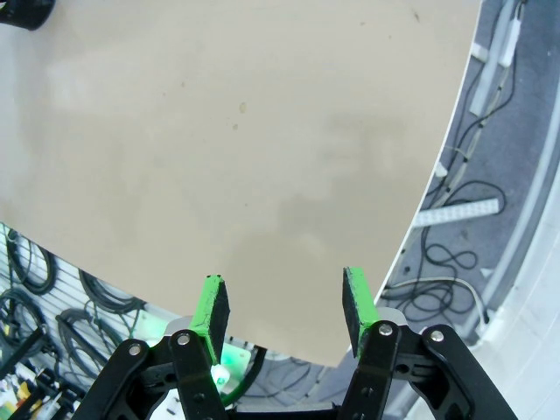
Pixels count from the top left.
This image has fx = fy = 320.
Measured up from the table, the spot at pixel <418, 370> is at 27 cm.
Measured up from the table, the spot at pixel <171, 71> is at 0 cm.
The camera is 35 cm above the table.
